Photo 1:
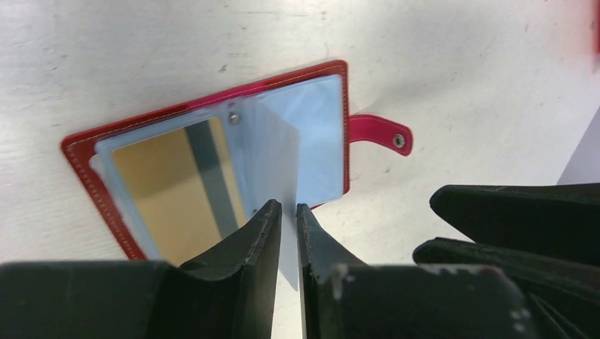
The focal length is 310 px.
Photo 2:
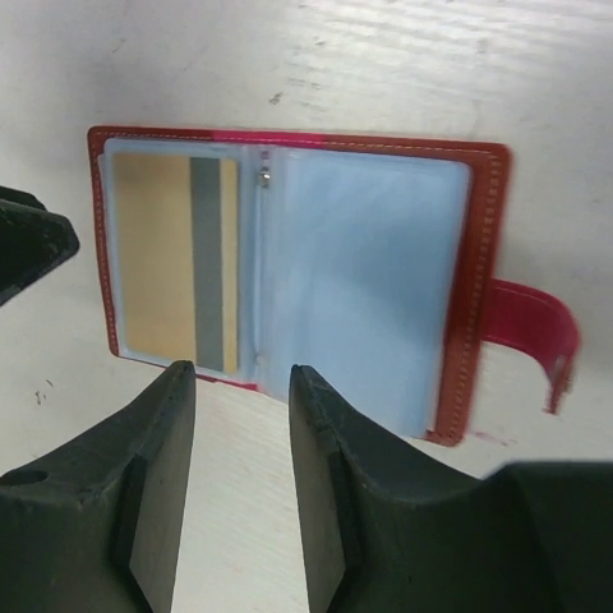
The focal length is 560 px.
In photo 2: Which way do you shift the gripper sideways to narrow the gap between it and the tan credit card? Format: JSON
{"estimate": "left"}
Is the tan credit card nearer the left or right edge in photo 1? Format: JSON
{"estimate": "left"}
